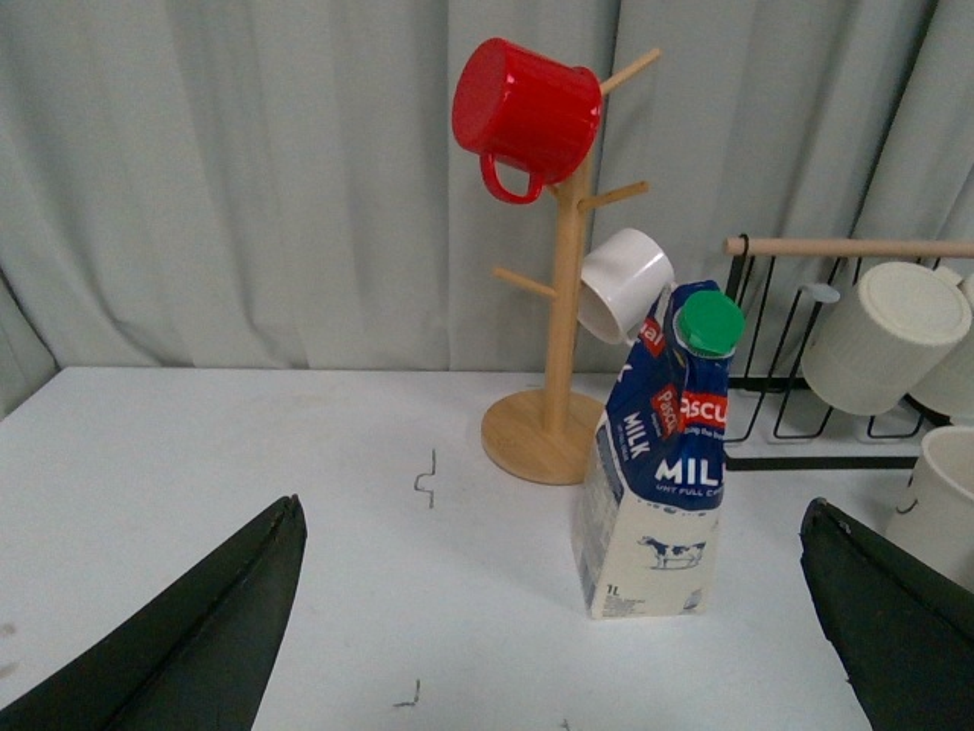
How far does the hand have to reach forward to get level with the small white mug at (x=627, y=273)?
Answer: 35.1 cm.
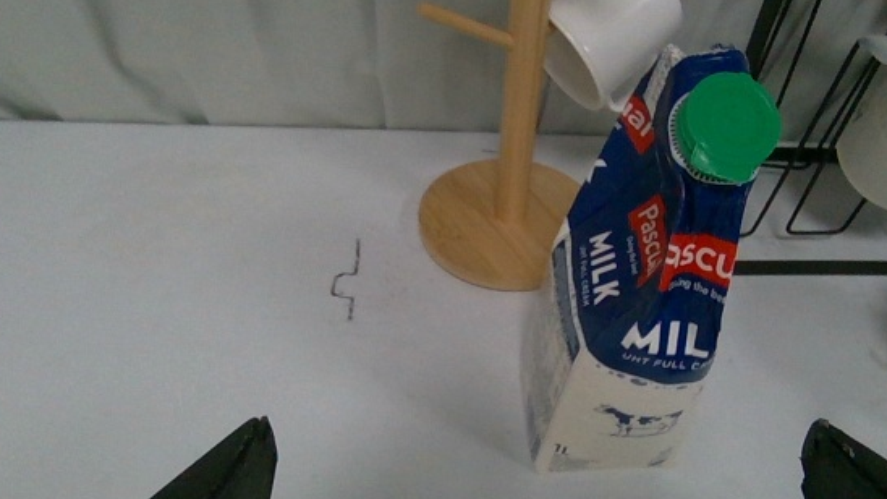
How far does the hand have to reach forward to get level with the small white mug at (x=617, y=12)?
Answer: 28.6 cm.
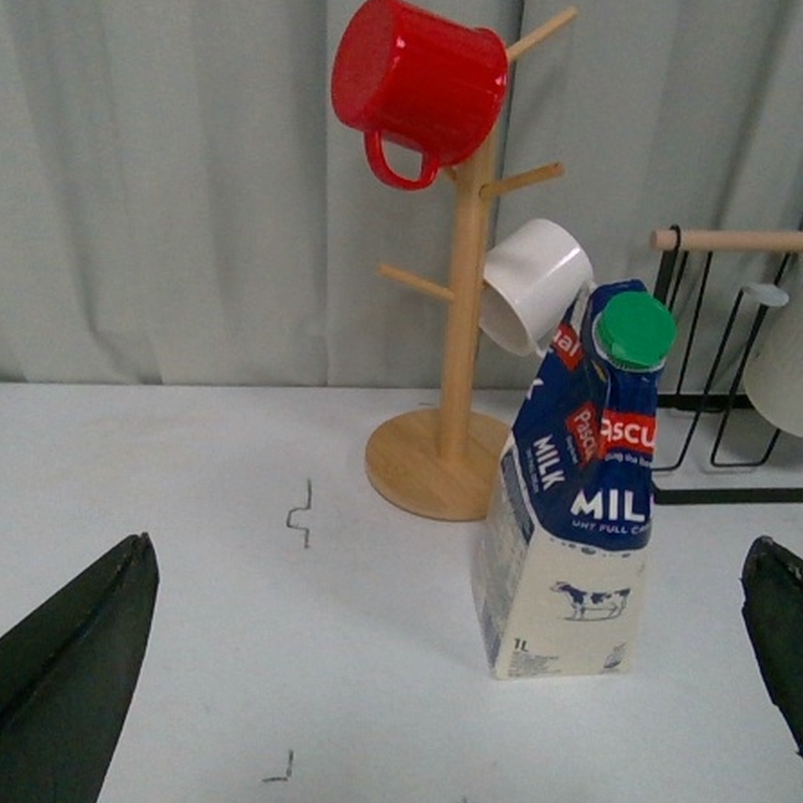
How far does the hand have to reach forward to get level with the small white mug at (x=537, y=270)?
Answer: 35.2 cm.
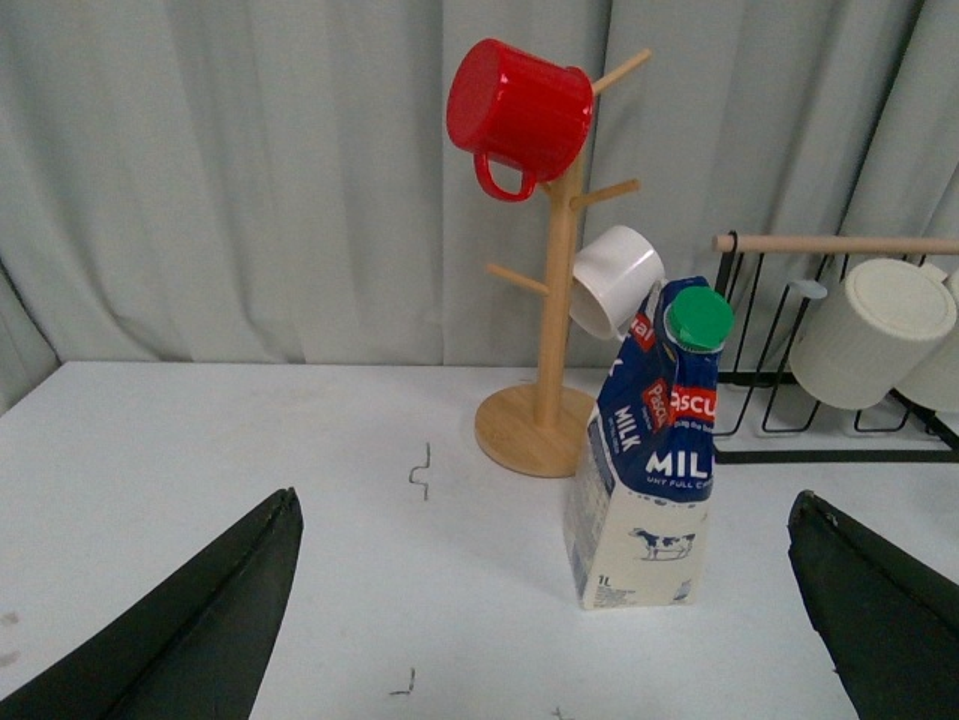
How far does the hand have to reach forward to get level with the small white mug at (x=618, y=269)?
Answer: 35.2 cm.
